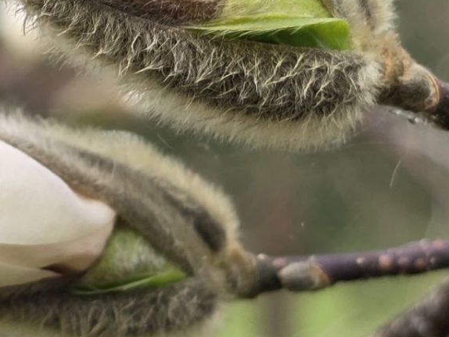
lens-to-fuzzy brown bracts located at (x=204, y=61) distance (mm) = 110
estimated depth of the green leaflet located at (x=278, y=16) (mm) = 110
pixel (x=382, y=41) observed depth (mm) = 116
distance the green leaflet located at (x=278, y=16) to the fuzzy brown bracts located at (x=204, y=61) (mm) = 7
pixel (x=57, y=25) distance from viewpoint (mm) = 112
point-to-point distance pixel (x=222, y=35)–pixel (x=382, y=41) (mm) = 16
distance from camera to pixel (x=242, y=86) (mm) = 111
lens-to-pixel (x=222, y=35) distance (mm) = 110
